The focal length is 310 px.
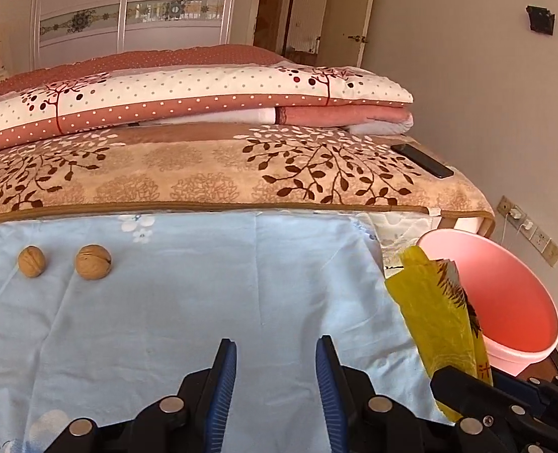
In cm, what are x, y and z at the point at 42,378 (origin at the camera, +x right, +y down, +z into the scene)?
(-19.3, 11.5, 17.3)

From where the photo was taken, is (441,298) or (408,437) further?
(441,298)

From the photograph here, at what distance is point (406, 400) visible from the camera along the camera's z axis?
0.205 metres

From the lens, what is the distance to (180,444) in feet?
0.197

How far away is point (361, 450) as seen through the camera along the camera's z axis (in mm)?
59

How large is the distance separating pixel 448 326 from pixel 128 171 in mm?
493

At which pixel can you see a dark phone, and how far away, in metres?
(422,161), 0.659 metres

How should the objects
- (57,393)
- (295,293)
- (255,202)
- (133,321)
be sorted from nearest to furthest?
(57,393), (133,321), (295,293), (255,202)

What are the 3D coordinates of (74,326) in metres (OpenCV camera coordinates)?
(-0.184, 0.083, 0.223)

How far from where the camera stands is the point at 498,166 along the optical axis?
4.116ft

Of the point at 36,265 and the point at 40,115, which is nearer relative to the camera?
the point at 36,265

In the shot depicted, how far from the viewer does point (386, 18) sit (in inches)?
78.82

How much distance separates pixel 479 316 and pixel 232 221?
40.2 cm

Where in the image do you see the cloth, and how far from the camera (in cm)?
(153,337), 23.2 cm

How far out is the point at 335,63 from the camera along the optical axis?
9.037 feet

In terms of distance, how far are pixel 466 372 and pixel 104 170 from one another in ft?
1.777

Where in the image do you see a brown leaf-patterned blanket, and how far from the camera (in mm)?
[174,172], 472 mm

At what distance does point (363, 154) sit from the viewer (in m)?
0.622

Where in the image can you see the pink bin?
(510,307)

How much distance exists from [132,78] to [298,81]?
364 mm

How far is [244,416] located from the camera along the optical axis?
0.188 meters
